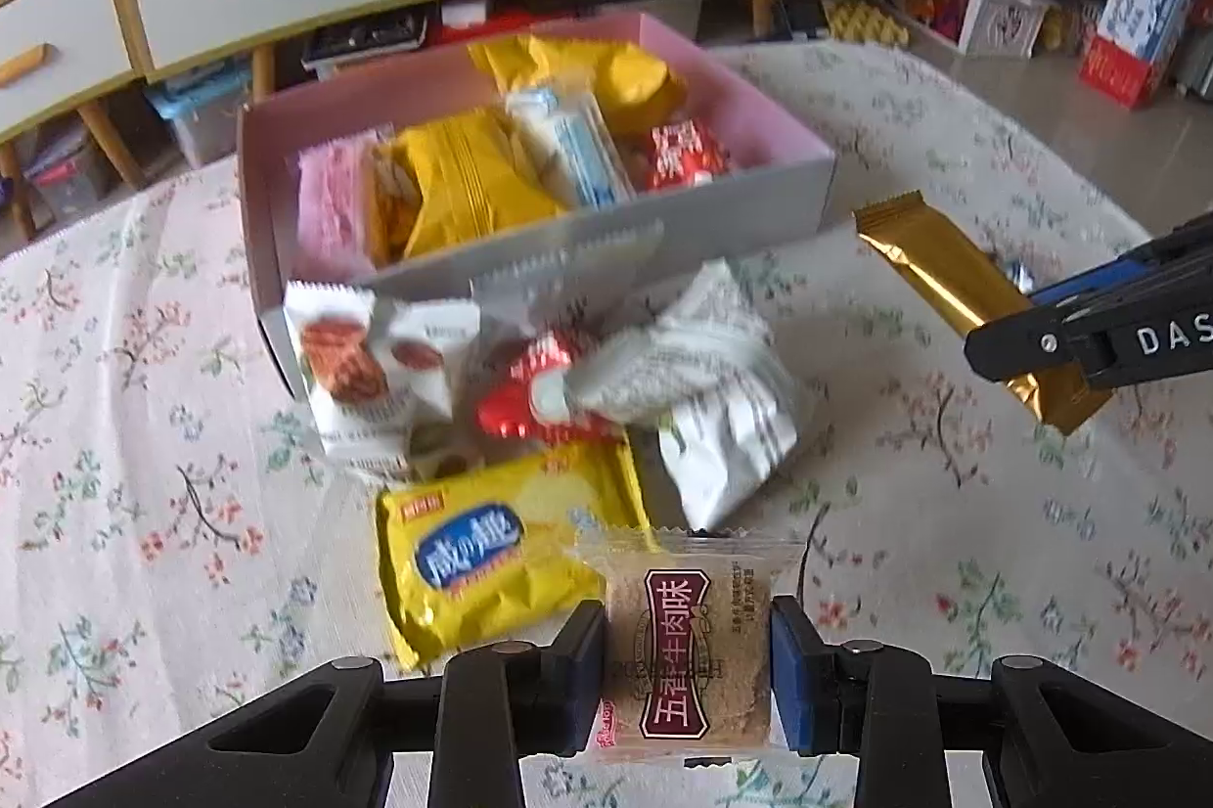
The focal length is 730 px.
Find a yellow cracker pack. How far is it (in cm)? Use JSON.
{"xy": [476, 560], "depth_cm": 20.5}
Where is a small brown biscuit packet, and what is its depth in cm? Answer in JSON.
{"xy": [683, 688], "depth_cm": 13.2}
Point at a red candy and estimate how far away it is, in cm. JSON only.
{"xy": [689, 157], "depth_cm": 32.0}
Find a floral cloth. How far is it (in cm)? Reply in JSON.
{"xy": [134, 547], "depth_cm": 21.5}
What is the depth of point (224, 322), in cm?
28.4
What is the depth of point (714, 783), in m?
0.191
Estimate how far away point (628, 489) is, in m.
0.233
